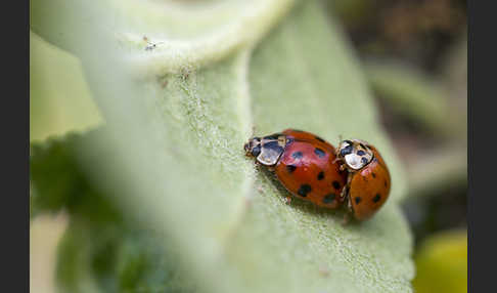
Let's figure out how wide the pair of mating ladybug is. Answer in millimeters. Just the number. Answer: 5
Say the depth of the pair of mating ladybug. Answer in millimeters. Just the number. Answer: 60
